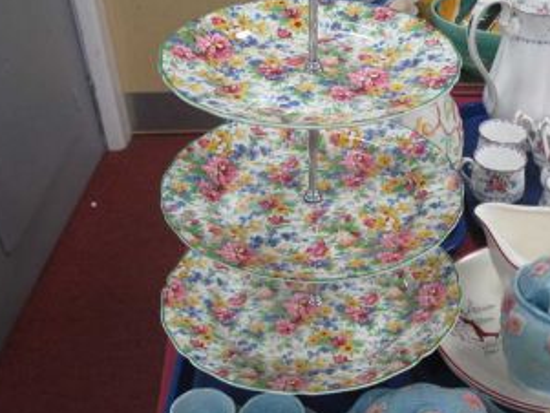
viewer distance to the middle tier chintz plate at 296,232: 0.730 m
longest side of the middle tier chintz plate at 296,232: 0.210 m
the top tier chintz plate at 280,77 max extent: 0.195 m
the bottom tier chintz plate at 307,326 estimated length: 0.211 m
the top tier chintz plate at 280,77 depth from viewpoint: 0.688 m
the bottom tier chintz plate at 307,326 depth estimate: 0.786 m
